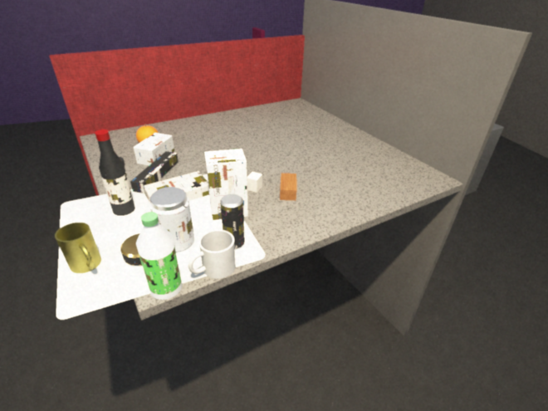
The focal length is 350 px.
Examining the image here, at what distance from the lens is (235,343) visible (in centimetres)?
156.1

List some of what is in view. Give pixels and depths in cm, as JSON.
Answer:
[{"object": "mug", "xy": [215, 260], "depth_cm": 74.2}, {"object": "box", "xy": [153, 148], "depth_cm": 116.1}, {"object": "bottle", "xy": [114, 177], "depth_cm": 88.8}, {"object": "jar", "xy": [174, 215], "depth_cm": 77.7}]

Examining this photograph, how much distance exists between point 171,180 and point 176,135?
1.341 feet

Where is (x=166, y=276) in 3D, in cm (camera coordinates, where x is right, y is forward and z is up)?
(-21.5, 69.2, -14.3)

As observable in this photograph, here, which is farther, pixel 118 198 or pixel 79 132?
pixel 79 132

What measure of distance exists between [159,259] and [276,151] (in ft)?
2.436

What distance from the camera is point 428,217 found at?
4.267ft

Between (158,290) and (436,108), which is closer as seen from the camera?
(158,290)

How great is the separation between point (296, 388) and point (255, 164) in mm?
920

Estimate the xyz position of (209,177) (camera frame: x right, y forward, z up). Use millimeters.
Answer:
(-160, 869, 70)

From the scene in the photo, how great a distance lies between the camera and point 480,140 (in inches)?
41.41

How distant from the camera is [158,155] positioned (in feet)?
3.897

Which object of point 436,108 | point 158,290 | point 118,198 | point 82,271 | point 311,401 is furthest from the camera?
point 311,401

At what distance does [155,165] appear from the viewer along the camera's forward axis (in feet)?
3.657

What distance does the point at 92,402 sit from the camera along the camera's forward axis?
1.340 metres

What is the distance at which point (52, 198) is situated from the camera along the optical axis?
2.473 metres

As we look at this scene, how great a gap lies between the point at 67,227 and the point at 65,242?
2.34 inches

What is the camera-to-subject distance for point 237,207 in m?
0.783
